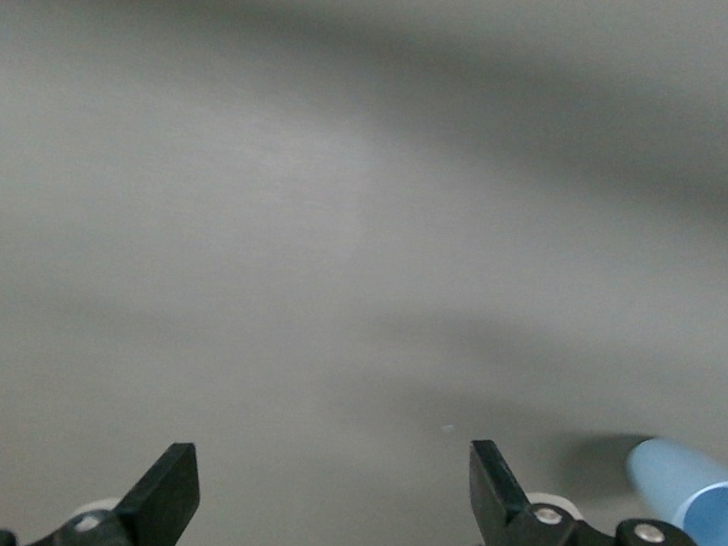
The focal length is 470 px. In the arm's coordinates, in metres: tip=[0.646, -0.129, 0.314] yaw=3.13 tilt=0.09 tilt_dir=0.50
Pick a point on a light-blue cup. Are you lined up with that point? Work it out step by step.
Light-blue cup: pixel (692, 492)
Spot straight below the gripper: (378, 315)
Error right in the picture: about 0.259 m
Error up in the picture: about -0.128 m
Picture right, in the arm's axes = (cos(yaw), sin(yaw)) = (cos(3.13), sin(3.13)) = (-1.000, 0.012)
Picture up, in the arm's axes = (-sin(yaw), cos(yaw)) = (-0.012, -1.000)
Move = error right * picture right + error up * picture up = 0.259 * (-1.000, 0.012) + (-0.128) * (-0.012, -1.000) = (-0.257, 0.131) m
New position = tip + move = (0.646, -0.129) + (-0.257, 0.131) = (0.389, 0.002) m
Distance to move = sqrt((-0.257)^2 + 0.131^2) = 0.288 m
Lined up (within 0.02 m)? 0.288 >= 0.02, so no
